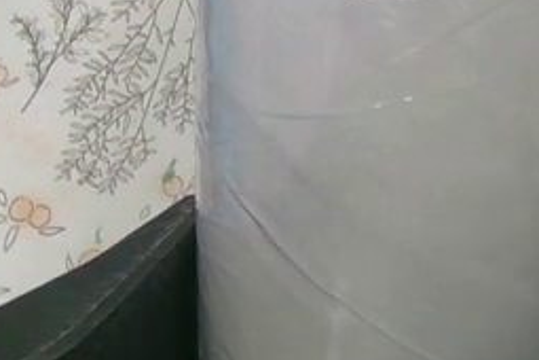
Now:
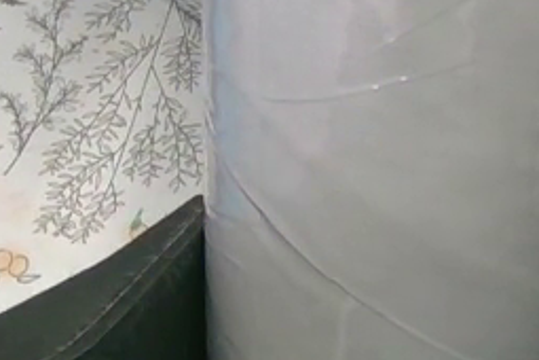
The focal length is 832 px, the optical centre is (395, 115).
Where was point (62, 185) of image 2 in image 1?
[86, 127]
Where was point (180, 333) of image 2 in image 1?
on the gripper
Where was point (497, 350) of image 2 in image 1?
moved
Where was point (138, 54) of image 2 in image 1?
out of view
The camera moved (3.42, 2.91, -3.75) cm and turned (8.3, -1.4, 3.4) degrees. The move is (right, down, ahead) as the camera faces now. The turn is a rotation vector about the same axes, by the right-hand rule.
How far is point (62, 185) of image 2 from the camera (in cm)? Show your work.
In image 1: (86, 127)
Lens distortion: small
Corrected for the turn = (86, 127) rotated by (-8.3, 1.4, -3.4) degrees = (110, 266)
Disparity in y = 266 − 185 = 81 px
Pixels from centre = 266 − 115 = 151 px
Depth = (focal length × move down − pixels from centre × move ahead) ÷ disparity = (832 × 2.91 − 151 × (-3.75)) ÷ 81 = (2421.12 − (-566.25)) ÷ 81 = 2987.37 ÷ 81 = 36.9 cm
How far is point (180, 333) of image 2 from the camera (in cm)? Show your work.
In image 1: it moves with the camera, so can't triangulate
Depth by eye ≈ 11.7 cm
